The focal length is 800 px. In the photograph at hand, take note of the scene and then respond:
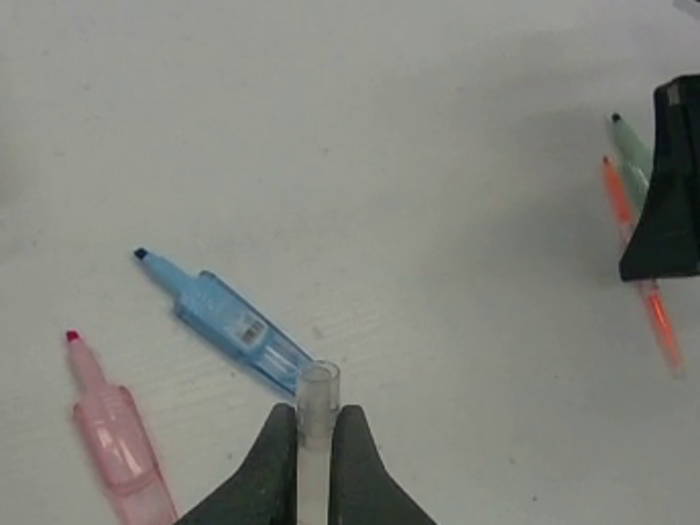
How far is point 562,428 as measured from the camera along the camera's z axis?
0.433 metres

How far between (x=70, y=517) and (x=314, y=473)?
0.252 meters

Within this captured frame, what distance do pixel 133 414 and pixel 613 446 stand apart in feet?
0.861

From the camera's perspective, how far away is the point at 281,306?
1.346ft

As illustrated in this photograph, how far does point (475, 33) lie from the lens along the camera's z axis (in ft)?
1.682

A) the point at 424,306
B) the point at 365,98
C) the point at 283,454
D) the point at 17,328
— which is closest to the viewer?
the point at 283,454

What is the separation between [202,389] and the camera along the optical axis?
38.3 centimetres

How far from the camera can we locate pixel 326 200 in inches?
17.30

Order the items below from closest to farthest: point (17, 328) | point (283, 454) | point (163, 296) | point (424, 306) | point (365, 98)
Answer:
point (283, 454) < point (17, 328) < point (163, 296) < point (424, 306) < point (365, 98)

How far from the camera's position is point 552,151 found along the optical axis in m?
0.499

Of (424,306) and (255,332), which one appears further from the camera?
(424,306)

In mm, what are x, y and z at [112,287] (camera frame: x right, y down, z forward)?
(-115, 13, 388)

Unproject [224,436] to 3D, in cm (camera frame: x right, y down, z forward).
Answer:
(-6.0, 8.4, 37.8)

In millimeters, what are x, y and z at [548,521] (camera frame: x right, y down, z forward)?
(106, 138, 411)

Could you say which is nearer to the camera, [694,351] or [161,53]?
[161,53]

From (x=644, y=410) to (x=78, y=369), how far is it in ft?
1.022

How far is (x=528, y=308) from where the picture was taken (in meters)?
0.453

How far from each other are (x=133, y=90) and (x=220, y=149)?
0.180 ft

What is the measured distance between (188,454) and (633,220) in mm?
307

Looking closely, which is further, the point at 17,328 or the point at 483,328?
the point at 483,328

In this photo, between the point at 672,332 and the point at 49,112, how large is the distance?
1.228ft

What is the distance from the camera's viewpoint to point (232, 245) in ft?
1.359

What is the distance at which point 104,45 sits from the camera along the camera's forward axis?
1.420 ft
